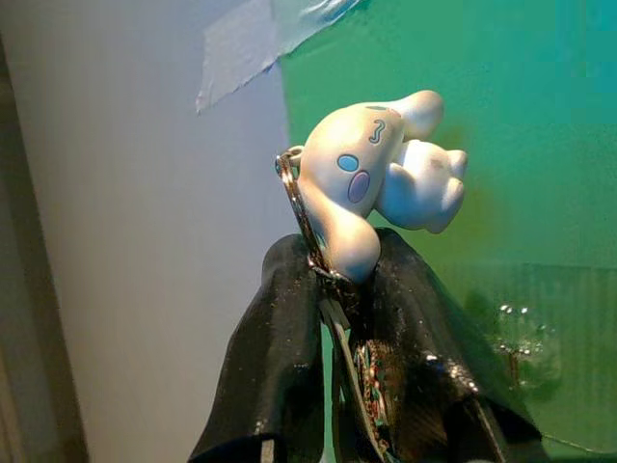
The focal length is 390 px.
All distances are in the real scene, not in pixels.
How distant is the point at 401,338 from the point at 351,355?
19 mm

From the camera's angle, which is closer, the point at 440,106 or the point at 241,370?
the point at 241,370

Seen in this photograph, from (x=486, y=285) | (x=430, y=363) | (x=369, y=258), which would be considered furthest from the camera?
(x=486, y=285)

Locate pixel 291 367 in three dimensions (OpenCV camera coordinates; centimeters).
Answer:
(-0.3, 2.1, 5.9)

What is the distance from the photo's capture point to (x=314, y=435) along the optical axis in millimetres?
65

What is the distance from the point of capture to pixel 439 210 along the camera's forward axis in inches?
3.59

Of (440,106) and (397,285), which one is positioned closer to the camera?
(397,285)

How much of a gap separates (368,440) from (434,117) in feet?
0.253

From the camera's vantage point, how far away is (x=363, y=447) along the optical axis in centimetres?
7.4

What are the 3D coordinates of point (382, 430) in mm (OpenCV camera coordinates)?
(13, 37, 71)

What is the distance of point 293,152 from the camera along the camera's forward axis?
91 millimetres

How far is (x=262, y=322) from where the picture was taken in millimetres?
66

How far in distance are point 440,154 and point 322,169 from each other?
0.101 ft

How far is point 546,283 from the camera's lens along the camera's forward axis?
0.114 m

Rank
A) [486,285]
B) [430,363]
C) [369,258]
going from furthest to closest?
[486,285]
[369,258]
[430,363]

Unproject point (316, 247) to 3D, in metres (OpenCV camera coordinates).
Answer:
(0.002, 0.004, 0.083)

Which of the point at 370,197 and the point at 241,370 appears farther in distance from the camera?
the point at 370,197

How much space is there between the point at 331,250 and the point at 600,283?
0.080m

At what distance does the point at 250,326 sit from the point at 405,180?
4.7 cm

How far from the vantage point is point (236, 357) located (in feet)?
0.209

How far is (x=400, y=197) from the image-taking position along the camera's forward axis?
3.48 inches

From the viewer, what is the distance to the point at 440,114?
103mm

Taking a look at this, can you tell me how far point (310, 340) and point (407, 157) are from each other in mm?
49
